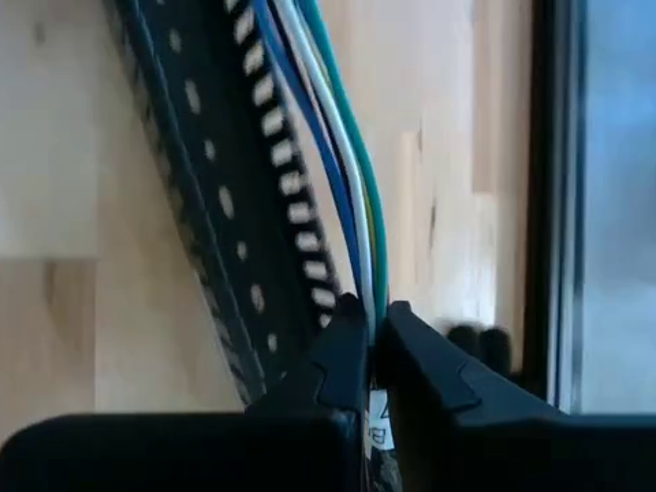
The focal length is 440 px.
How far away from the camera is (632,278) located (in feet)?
5.128

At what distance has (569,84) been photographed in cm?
32.3

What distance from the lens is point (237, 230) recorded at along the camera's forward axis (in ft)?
0.625

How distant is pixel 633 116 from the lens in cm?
153.4

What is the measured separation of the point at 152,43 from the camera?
0.181 metres

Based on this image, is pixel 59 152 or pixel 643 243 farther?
pixel 643 243

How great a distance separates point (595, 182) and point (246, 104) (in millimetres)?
1551

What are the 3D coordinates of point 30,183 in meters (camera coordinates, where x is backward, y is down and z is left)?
(-0.180, -0.025, 0.121)

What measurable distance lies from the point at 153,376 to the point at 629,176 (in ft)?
5.832

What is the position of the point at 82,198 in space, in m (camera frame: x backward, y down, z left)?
(-0.189, -0.020, 0.104)

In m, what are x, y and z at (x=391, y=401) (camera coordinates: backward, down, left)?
(-0.085, 0.030, -0.012)

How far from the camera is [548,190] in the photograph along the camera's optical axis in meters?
0.323

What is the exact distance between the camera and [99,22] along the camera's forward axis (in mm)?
189

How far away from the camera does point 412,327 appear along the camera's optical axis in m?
0.088

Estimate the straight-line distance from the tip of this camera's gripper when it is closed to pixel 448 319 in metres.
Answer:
0.198

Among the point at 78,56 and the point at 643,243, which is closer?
the point at 78,56

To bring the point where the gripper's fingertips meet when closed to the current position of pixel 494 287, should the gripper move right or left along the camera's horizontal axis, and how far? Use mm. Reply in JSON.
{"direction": "right", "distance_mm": 106}

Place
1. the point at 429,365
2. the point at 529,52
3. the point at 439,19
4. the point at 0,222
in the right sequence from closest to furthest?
1. the point at 429,365
2. the point at 0,222
3. the point at 439,19
4. the point at 529,52

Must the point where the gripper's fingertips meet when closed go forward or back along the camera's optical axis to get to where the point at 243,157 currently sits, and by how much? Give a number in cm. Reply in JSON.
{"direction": "forward", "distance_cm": 8.3}

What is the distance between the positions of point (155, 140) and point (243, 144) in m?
0.043

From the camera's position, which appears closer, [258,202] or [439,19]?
[258,202]

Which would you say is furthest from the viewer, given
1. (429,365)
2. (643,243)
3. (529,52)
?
(643,243)

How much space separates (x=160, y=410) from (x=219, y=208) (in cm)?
10.0

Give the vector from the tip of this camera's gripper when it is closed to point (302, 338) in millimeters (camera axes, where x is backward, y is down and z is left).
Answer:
(-86, 22, 23)

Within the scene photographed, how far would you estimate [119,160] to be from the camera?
0.195 m

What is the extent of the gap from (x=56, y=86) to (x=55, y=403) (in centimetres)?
13.2

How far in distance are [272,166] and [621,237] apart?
1.692 meters
